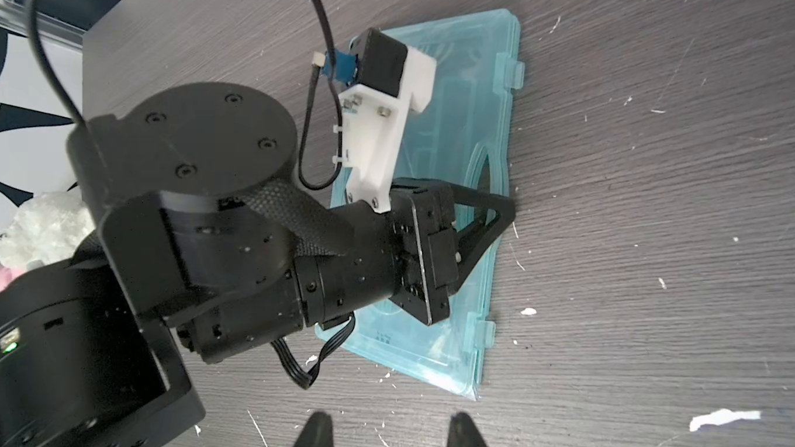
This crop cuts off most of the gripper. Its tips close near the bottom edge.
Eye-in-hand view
L/R offset to the pale blue tray near [453, 143] from the tips? Answer in a sentence.

The TCP must translate sideways to align with the pale blue tray near [453, 143], by 4.0 centimeters to the right.

With 10 centimeters more along my pointing direction, would I still be short of the pale blue tray near [453, 143]? Return a boolean.

True

